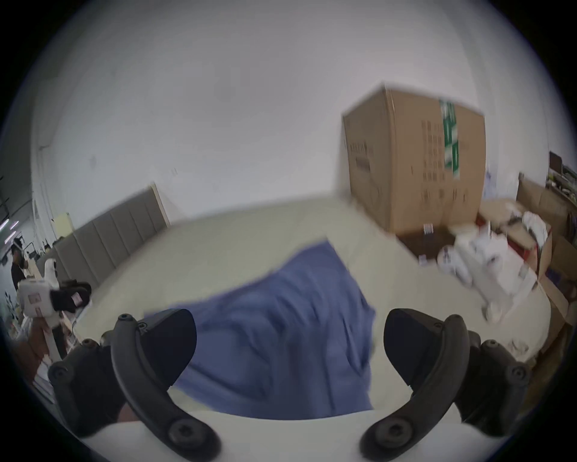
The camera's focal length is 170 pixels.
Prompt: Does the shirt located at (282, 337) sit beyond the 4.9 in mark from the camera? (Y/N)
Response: Y.

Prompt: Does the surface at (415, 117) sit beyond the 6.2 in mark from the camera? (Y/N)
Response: Y.

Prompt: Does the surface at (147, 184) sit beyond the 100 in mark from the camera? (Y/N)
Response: N.

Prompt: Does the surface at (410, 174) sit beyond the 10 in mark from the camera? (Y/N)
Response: Y.

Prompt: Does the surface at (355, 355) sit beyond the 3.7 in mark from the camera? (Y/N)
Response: Y.

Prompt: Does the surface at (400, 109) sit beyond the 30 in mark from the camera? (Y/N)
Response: N.

